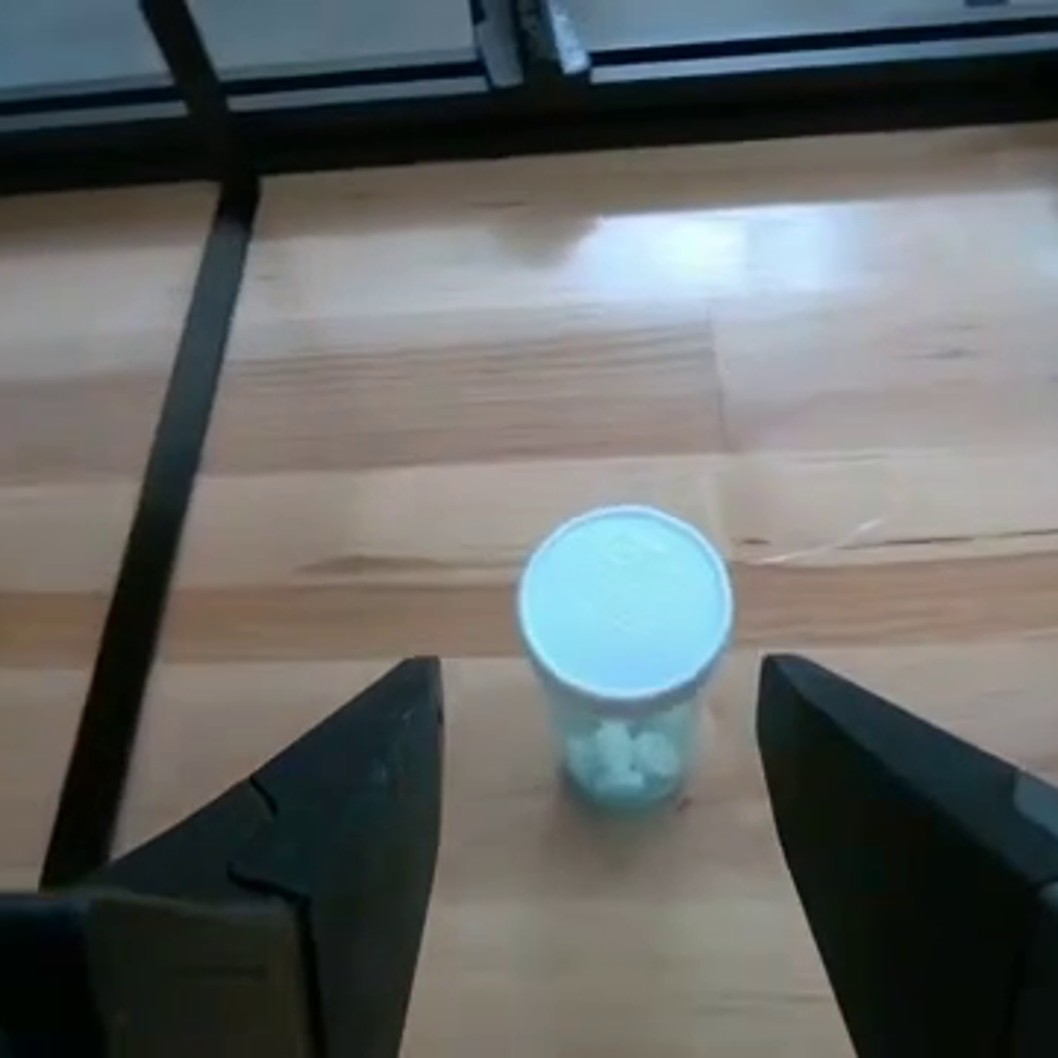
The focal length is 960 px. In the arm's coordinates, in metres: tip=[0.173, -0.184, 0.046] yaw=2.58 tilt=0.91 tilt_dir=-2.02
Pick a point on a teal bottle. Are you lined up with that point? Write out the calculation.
Teal bottle: at (624, 653)
Where the gripper would land, going straight down: (622, 702)
Gap right in the picture: about 0.000 m
Gap up in the picture: about 0.005 m
Picture right, in the arm's axes = (cos(yaw), sin(yaw)) = (cos(2.58), sin(2.58)) = (-0.846, 0.533)
Picture up, in the arm's axes = (-sin(yaw), cos(yaw)) = (-0.533, -0.846)
Move = gap right * picture right + gap up * picture up = 0.000 * (-0.846, 0.533) + 0.005 * (-0.533, -0.846) = (-0.003, -0.004) m
Goal = tip + move = (0.173, -0.184) + (-0.003, -0.004) = (0.170, -0.188) m
Distance to move = sqrt((-0.003)^2 + (-0.004)^2) = 0.005 m
Lined up (within 0.02 m)? 0.005 < 0.02, so yes
